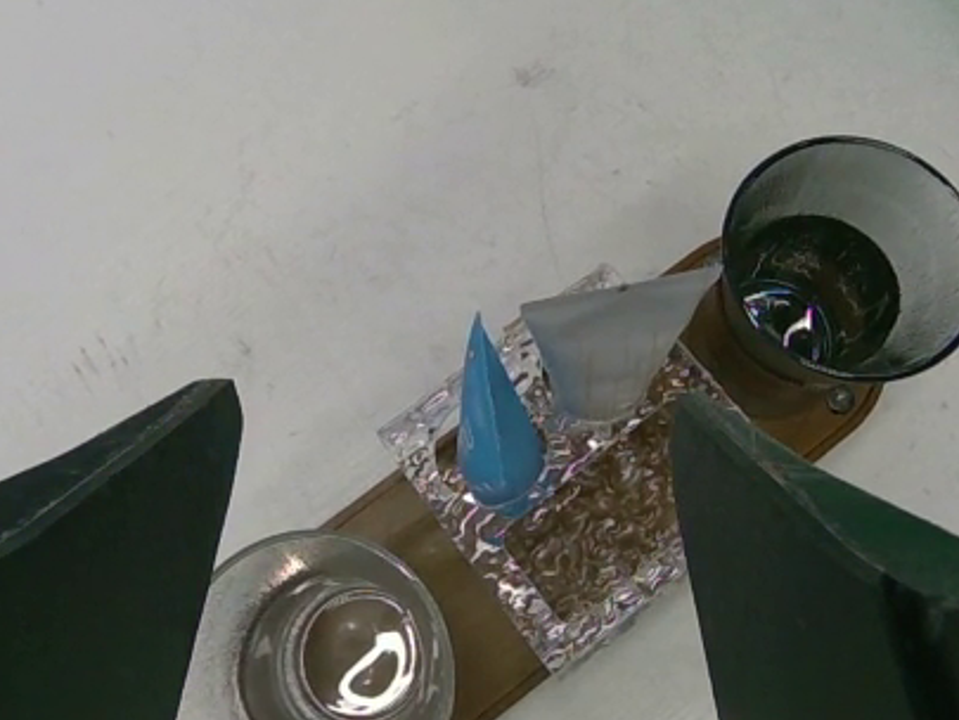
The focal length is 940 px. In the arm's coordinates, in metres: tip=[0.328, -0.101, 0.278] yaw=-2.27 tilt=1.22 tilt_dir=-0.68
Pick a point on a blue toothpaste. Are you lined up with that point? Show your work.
Blue toothpaste: at (498, 422)
Spot straight below the gripper: (488, 517)
Error right in the image: about 0.005 m
Error up in the image: about 0.019 m
Image right, in the arm's axes = (cos(yaw), sin(yaw)) = (cos(-2.27), sin(-2.27)) = (-0.644, -0.765)
Image up, in the arm's axes = (-sin(yaw), cos(yaw)) = (0.765, -0.644)
Move = error right * image right + error up * image up = 0.005 * (-0.644, -0.765) + 0.019 * (0.765, -0.644) = (0.011, -0.016) m
New position = tip + move = (0.328, -0.101) + (0.011, -0.016) = (0.339, -0.117) m
Distance to move = sqrt(0.011^2 + (-0.016)^2) = 0.019 m
Lined up (within 0.02 m)? 0.019 < 0.02, so yes
